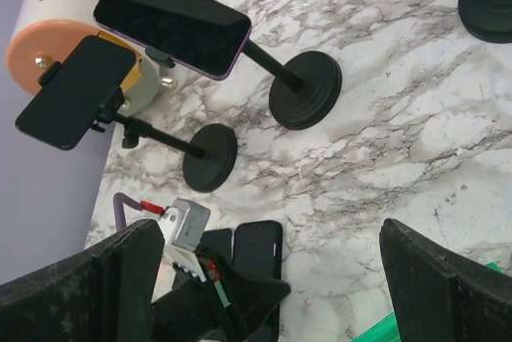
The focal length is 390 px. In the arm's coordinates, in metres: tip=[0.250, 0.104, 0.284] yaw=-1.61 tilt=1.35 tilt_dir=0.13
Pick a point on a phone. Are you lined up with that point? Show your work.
Phone: pixel (145, 7)
Where the gripper would land if lowered vertically: (463, 295)
Offset right in the picture ≈ -0.178 m
Offset up in the picture ≈ 0.261 m
Picture right, in the arm's axes = (cos(yaw), sin(yaw)) = (cos(-1.61), sin(-1.61)) = (-0.039, -0.999)
Picture up, in the arm's axes = (-sin(yaw), cos(yaw)) = (0.999, -0.039)
Move = offset right · picture right + offset up · picture up = -0.178 · (-0.039, -0.999) + 0.261 · (0.999, -0.039) = (0.268, 0.168) m
New position = tip + move = (0.250, 0.104) + (0.268, 0.168) = (0.518, 0.272) m
Length of the move = √(0.268² + 0.168²) = 0.316 m
Lined up (within 0.02 m)? 0.316 ≥ 0.02, so no
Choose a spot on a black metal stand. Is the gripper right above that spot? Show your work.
Black metal stand: pixel (306, 86)
Where the gripper would land if lowered vertically: (463, 295)
Offset right in the picture ≈ -0.139 m
Offset up in the picture ≈ 0.276 m
Picture right, in the arm's axes = (cos(yaw), sin(yaw)) = (cos(-1.61), sin(-1.61)) = (-0.039, -0.999)
Picture up, in the arm's axes = (-sin(yaw), cos(yaw)) = (0.999, -0.039)
Move = offset right · picture right + offset up · picture up = -0.139 · (-0.039, -0.999) + 0.276 · (0.999, -0.039) = (0.281, 0.128) m
New position = tip + move = (0.250, 0.104) + (0.281, 0.128) = (0.531, 0.232) m
Length of the move = √(0.281² + 0.128²) = 0.309 m
Lined up (within 0.02 m)? 0.309 ≥ 0.02, so no
